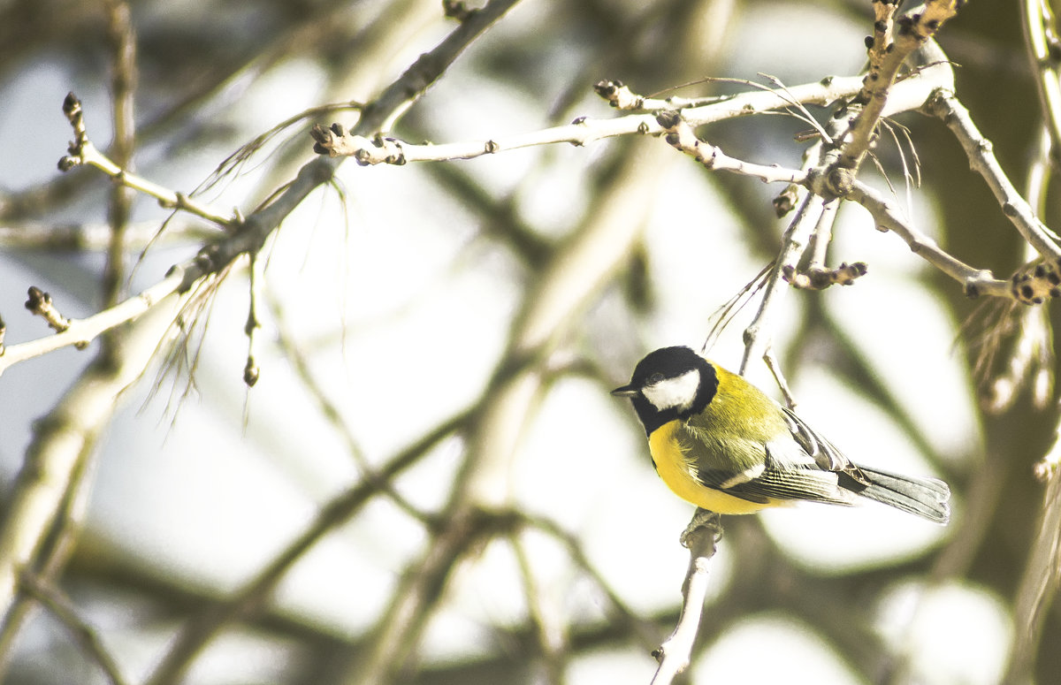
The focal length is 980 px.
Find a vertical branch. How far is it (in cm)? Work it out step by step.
Pixel: (776, 277)
Opposite edges: (741, 375), (815, 196)
Span in pixels = √((815 - 741)² + (375 - 196)²) = 194 px
True span ≈ 6.9 cm
Depth = focal length · true span / span in pixels = 980 · 6.9 / 194 = 34.9 cm
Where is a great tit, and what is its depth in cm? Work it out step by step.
Pixel: (752, 445)
Opposite edges: (612, 391), (943, 521)
Span in pixels = √((943 - 612)² + (521 - 391)²) = 356 px
True span ≈ 15.5 cm
Depth = focal length · true span / span in pixels = 980 · 15.5 / 356 = 42.7 cm
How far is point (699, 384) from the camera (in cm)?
44.9
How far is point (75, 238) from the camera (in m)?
0.528
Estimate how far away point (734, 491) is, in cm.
41.2
